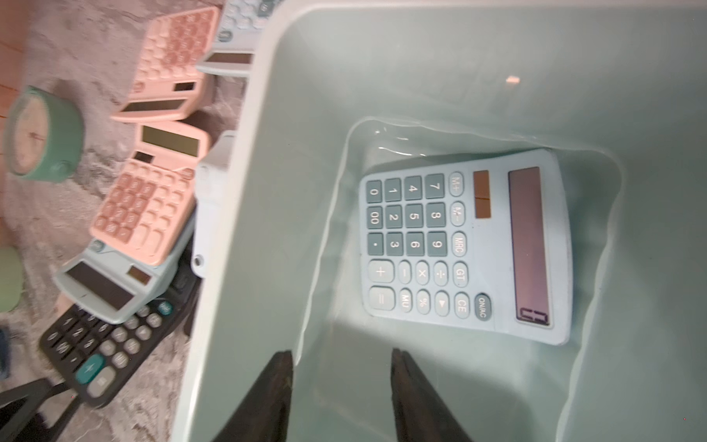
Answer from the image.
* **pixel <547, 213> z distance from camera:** 0.17 meters.
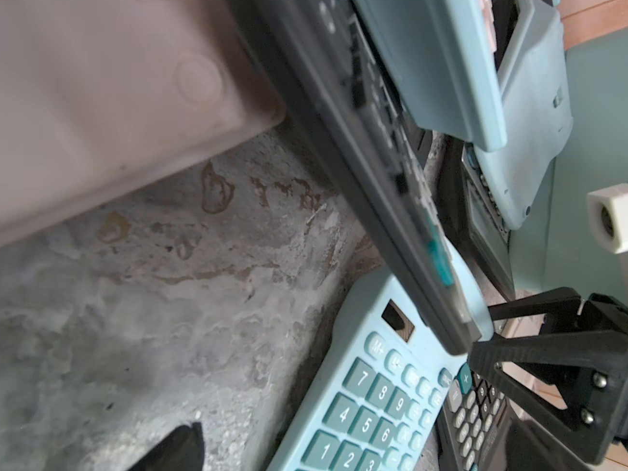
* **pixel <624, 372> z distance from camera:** 0.13 meters.
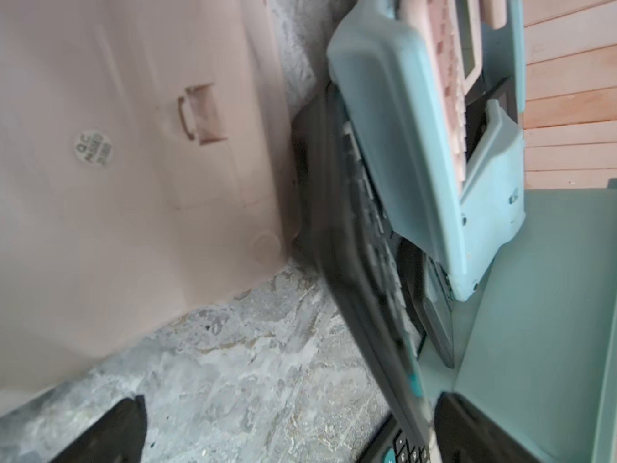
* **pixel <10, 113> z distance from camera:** 0.07 meters.
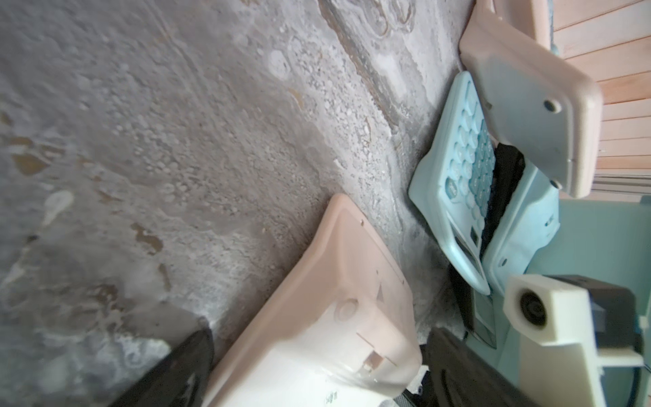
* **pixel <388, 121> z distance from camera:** 0.14 meters.
